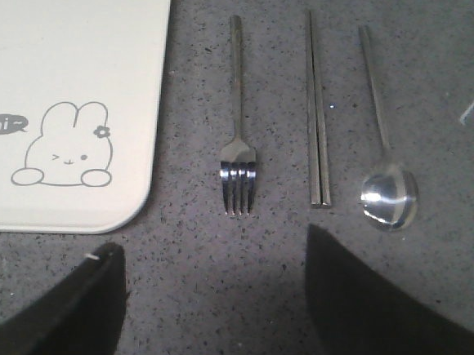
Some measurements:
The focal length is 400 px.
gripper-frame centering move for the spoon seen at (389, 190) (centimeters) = right by 11.7, then down by 4.5
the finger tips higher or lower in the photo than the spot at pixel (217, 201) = lower
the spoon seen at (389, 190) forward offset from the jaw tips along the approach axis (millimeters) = 151
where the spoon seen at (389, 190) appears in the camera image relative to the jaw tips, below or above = above
